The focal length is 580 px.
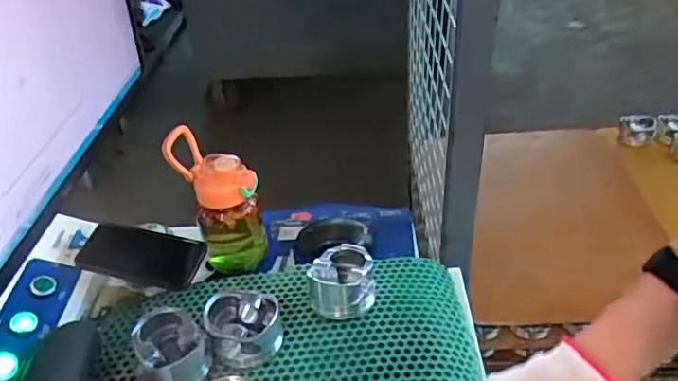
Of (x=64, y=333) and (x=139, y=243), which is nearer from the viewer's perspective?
(x=64, y=333)

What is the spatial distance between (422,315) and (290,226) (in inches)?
10.46

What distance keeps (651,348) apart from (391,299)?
1.132 ft

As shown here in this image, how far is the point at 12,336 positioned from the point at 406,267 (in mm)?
493

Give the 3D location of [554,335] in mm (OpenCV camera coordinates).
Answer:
(412, 276, 1109)

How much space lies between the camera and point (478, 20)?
84.2 centimetres

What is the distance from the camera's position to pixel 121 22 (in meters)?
0.697

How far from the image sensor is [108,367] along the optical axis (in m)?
0.683

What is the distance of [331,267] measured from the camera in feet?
2.393

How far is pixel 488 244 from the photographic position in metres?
1.367

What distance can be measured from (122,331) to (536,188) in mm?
1068

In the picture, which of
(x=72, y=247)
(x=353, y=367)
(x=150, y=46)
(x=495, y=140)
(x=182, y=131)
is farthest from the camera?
(x=150, y=46)

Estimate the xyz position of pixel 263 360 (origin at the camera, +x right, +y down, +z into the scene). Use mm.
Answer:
(-87, 197, 673)

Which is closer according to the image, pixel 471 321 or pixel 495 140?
pixel 471 321

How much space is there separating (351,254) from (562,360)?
33.4 cm

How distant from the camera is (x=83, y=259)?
759mm

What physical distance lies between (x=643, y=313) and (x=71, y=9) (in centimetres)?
65.3

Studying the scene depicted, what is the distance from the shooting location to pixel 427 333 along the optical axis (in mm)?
701

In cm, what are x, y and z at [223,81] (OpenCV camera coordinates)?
(-50.0, -46.7, 249.8)

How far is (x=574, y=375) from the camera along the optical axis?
45.8cm

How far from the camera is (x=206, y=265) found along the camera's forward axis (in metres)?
0.818

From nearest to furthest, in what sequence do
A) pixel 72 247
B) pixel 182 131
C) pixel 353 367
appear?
pixel 353 367, pixel 182 131, pixel 72 247

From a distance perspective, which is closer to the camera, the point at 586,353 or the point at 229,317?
the point at 586,353
